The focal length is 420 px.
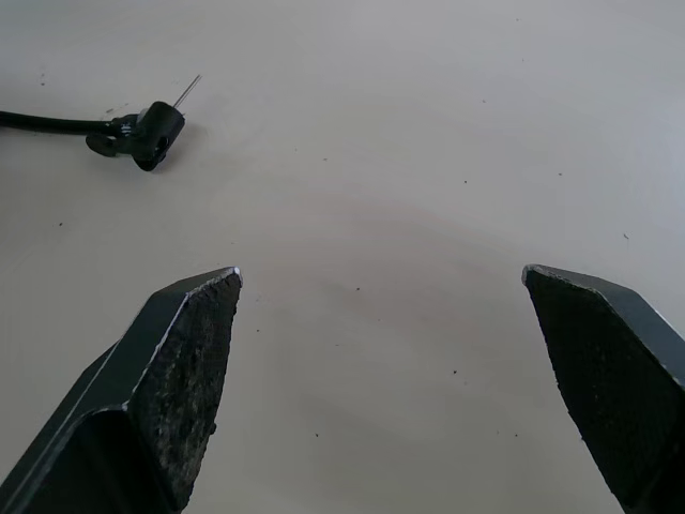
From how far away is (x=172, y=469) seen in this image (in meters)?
0.065

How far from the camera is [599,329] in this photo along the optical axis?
0.239 feet

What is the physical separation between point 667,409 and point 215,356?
76 mm

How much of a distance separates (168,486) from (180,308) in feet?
0.090

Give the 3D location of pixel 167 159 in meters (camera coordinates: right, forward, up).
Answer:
(-0.091, 0.212, 0.048)

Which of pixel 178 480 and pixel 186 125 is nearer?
pixel 178 480

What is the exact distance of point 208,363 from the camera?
8.0cm

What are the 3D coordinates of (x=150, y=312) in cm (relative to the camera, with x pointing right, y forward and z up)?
(-3.3, 7.0, -1.0)

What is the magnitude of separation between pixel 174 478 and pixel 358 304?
9.7cm

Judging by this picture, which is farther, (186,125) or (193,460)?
(186,125)

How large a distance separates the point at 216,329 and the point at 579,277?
0.248ft

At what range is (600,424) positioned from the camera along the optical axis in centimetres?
7.3

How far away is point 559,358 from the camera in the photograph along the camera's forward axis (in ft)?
0.287

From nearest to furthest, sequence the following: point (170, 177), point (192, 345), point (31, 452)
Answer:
point (31, 452) → point (192, 345) → point (170, 177)

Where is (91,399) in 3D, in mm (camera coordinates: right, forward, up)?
(-35, 57, -20)

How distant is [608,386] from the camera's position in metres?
0.071

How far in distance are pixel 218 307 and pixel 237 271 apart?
0.68 inches

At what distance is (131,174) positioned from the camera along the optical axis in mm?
206

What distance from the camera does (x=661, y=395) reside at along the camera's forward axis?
0.060 meters

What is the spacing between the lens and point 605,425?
0.072 m

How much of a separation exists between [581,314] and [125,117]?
0.682 ft

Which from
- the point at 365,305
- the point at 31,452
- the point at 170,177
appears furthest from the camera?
the point at 170,177

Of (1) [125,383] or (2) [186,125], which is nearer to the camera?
(1) [125,383]
